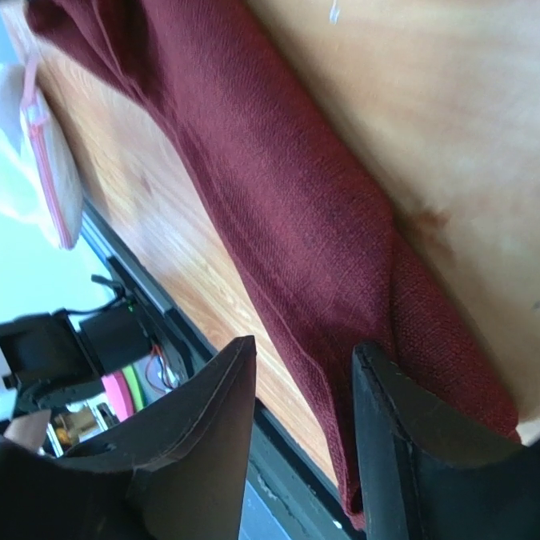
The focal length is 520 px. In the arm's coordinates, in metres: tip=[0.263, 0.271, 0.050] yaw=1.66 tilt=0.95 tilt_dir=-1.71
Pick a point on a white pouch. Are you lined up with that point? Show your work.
White pouch: at (21, 157)
Going straight down, the gripper lands at: (330, 329)
Gap right in the picture ≈ -0.437 m
Gap up in the picture ≈ -0.102 m (measured in the arm's xy plane; from this camera angle, the point appears above the landing spot)
Picture right, in the arm's axes = (cos(yaw), sin(yaw)) = (cos(1.66), sin(1.66)) = (-0.089, 0.996)
Picture up, in the arm's axes = (-sin(yaw), cos(yaw)) = (-0.996, -0.089)
Move = gap right * picture right + gap up * picture up = -0.437 * (-0.089, 0.996) + (-0.102) * (-0.996, -0.089) = (0.140, -0.426) m
Goal = tip + move = (0.263, 0.271) + (0.140, -0.426) = (0.403, -0.155) m
Distance to move = sqrt(0.140^2 + (-0.426)^2) = 0.448 m
Lined up (within 0.02 m)? 0.448 >= 0.02, so no
